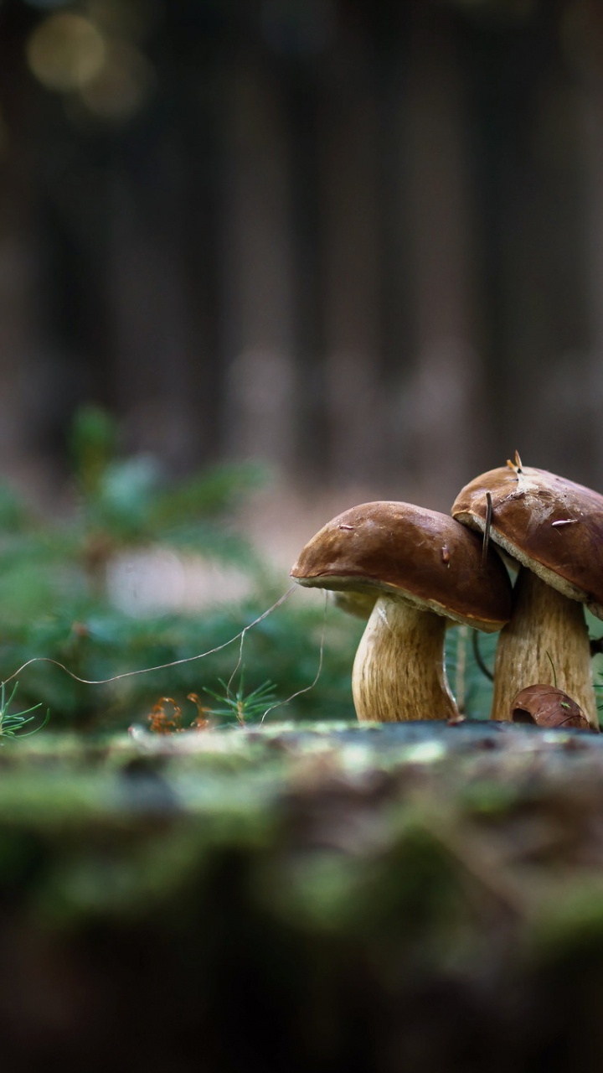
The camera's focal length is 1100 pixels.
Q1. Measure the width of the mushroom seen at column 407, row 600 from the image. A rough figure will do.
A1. 3 inches

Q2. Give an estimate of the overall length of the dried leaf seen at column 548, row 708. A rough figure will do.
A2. 1 inch

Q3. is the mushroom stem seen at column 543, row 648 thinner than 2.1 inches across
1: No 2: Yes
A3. 2: Yes

